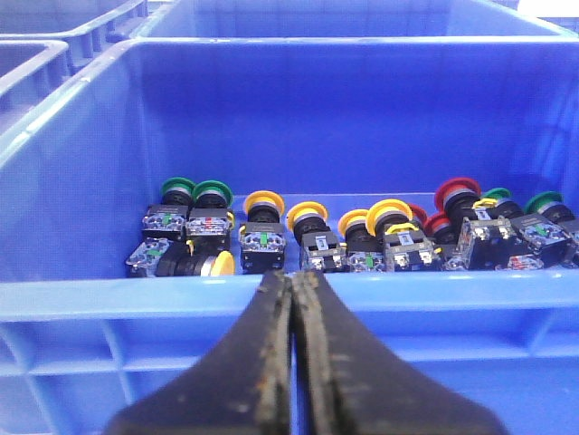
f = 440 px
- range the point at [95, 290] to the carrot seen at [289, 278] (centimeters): not in this picture
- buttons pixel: [362, 236]
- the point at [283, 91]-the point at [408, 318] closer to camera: point at [408, 318]
